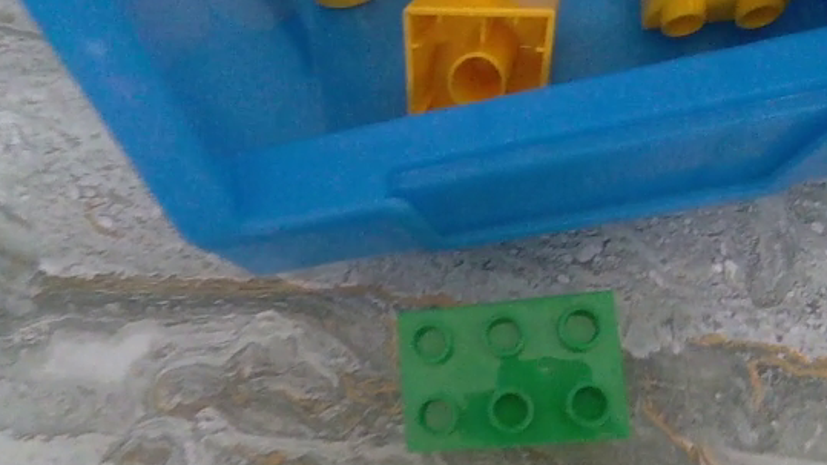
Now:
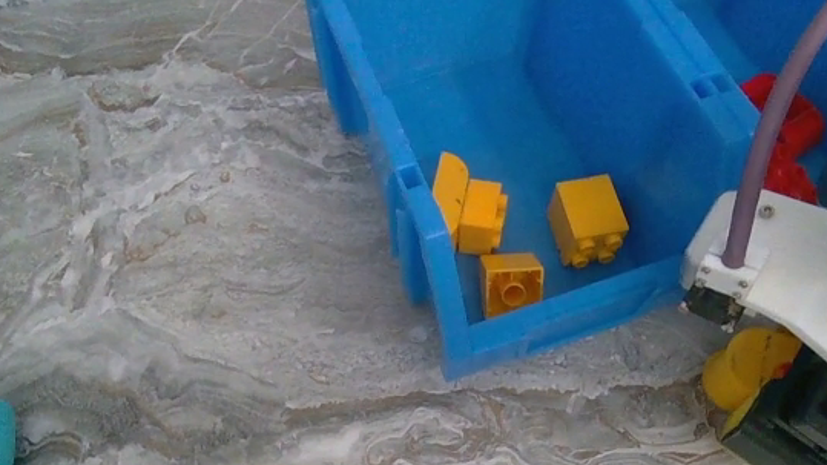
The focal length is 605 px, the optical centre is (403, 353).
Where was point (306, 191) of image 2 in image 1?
out of view
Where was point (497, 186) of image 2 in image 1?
out of view
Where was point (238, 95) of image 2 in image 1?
out of view
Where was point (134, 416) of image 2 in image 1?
out of view
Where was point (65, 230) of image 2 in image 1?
out of view
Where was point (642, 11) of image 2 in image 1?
out of view
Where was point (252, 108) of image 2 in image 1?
out of view
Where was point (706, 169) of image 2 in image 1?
out of view
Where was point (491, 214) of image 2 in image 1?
out of view
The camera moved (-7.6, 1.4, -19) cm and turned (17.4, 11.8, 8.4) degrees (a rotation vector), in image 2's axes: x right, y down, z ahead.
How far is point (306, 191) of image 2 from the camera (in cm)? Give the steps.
In image 1: out of view, so can't triangulate
Depth by eye ≈ 39.4 cm
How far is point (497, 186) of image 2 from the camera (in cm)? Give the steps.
In image 1: out of view, so can't triangulate
Depth by eye ≈ 34.7 cm
